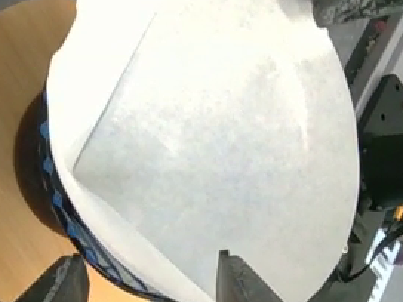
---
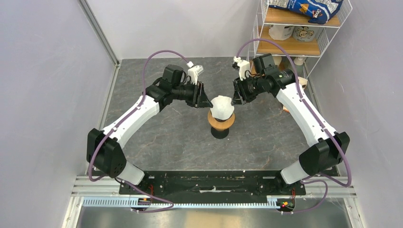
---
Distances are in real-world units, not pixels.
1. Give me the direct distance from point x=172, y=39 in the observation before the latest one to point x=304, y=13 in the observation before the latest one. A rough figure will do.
The distance is about 0.04 m.
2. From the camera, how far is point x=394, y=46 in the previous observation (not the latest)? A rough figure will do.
It's about 0.64 m away.
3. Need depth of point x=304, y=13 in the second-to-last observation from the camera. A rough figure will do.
Close to 0.19 m.
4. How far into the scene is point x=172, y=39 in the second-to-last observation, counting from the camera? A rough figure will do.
Looks like 0.18 m.
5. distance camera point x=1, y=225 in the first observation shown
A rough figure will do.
0.21 m.
